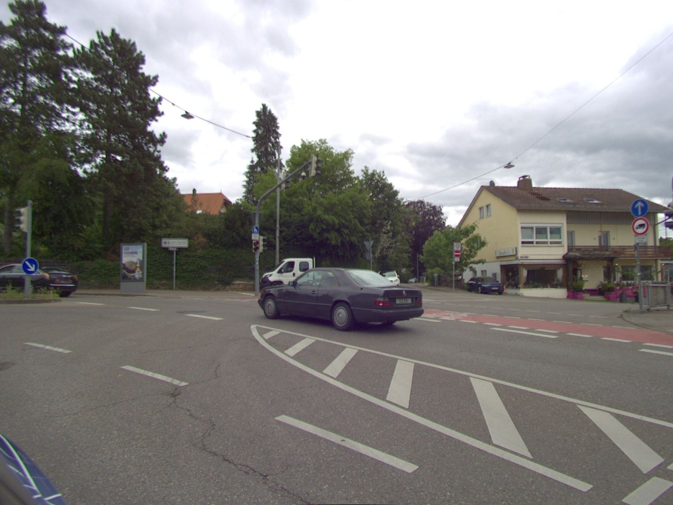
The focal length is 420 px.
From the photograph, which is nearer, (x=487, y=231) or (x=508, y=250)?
(x=508, y=250)

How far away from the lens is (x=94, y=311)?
12.9 m

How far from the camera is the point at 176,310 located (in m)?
13.3

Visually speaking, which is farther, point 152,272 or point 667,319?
point 152,272

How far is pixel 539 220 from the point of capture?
3475cm

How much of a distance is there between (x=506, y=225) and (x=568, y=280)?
667cm

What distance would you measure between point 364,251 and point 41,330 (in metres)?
24.0

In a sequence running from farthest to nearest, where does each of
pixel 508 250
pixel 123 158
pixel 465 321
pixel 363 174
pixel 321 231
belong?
pixel 363 174 > pixel 508 250 > pixel 321 231 > pixel 123 158 > pixel 465 321

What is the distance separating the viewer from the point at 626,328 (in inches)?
392

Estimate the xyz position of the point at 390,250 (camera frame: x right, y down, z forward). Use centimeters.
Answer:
(526, -18, 4044)

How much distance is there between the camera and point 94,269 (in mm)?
25962

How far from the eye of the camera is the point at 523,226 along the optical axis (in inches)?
1364

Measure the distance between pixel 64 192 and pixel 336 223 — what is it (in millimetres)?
16081

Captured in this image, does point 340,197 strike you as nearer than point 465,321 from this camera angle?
No

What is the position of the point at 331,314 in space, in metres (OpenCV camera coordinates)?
(-0.11, 1.34, 9.32)

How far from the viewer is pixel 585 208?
35.5 m

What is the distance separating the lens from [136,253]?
22135 mm

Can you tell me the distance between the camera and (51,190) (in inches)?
937

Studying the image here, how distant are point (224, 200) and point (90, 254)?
54847 millimetres

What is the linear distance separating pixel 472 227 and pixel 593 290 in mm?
12073

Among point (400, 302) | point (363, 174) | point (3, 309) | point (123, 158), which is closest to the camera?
point (400, 302)

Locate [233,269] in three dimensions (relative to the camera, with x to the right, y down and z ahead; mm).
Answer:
(-6761, 1127, 28004)

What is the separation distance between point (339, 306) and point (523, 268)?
30.1 meters
